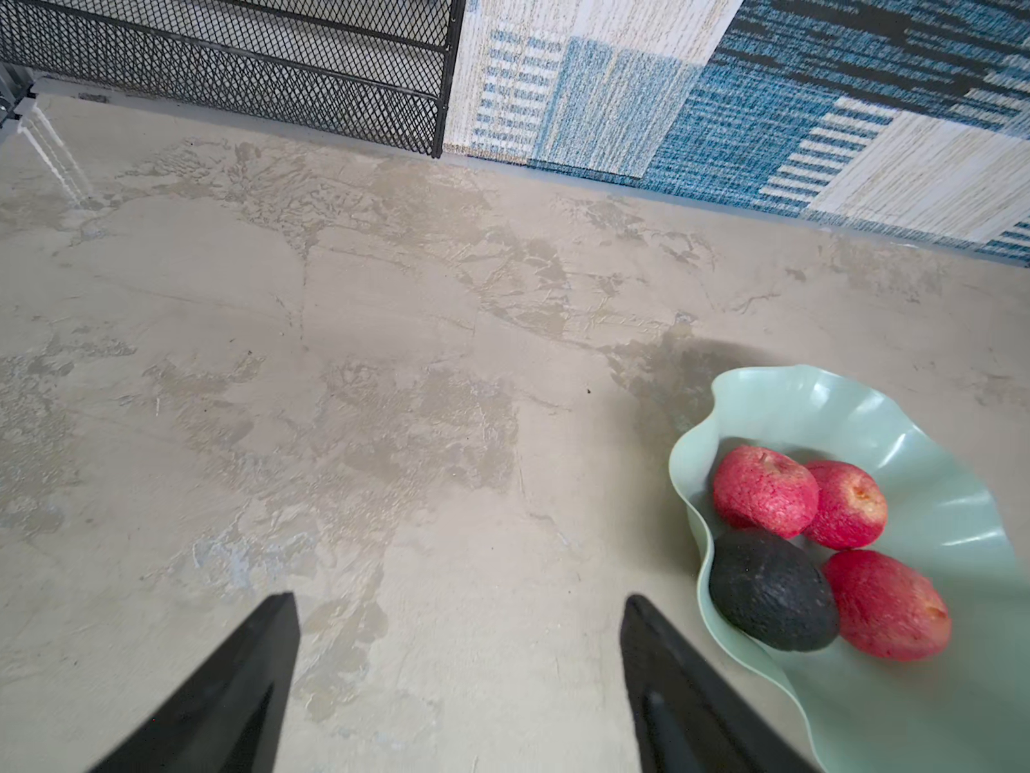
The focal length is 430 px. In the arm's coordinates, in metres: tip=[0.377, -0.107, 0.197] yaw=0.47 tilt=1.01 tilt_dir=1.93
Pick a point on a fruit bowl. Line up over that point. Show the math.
Fruit bowl: pixel (953, 712)
Where the gripper would land: (398, 641)
Offset right in the picture ≈ 0.307 m
Offset up in the picture ≈ -0.034 m
Picture right, in the arm's axes = (cos(yaw), sin(yaw)) = (cos(0.47), sin(0.47)) = (0.892, 0.453)
Picture up, in the arm's axes = (-sin(yaw), cos(yaw)) = (-0.453, 0.892)
Move = offset right · picture right + offset up · picture up = 0.307 · (0.892, 0.453) + (-0.034) · (-0.453, 0.892) = (0.289, 0.109) m
Target = tip + move = (0.377, -0.107) + (0.289, 0.109) = (0.666, 0.002) m
Distance to move = √(0.289² + 0.109²) = 0.309 m
Lined up before the move (within 0.02 m)? 0.309 ≥ 0.02, so no
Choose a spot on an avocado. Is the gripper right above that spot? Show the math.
Avocado: pixel (769, 589)
Where the gripper would land: (398, 641)
Offset right in the picture ≈ 0.191 m
Offset up in the picture ≈ 0.021 m
Picture right, in the arm's axes = (cos(yaw), sin(yaw)) = (cos(0.47), sin(0.47)) = (0.892, 0.453)
Picture up, in the arm's axes = (-sin(yaw), cos(yaw)) = (-0.453, 0.892)
Move = offset right · picture right + offset up · picture up = 0.191 · (0.892, 0.453) + 0.021 · (-0.453, 0.892) = (0.161, 0.105) m
Target = tip + move = (0.377, -0.107) + (0.161, 0.105) = (0.538, -0.002) m
Distance to move = √(0.161² + 0.105²) = 0.192 m
Lined up (within 0.02 m)? 0.192 ≥ 0.02, so no
